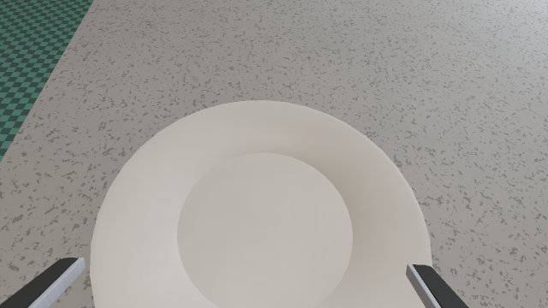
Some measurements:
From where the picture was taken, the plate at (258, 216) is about 170 millimeters away.
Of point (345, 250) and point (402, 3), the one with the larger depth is point (402, 3).
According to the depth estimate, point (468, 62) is 286 millimeters from the camera.
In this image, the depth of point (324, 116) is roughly 205 millimeters.
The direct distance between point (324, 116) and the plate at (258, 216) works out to 84 millimeters.
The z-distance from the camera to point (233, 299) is 143 millimeters.
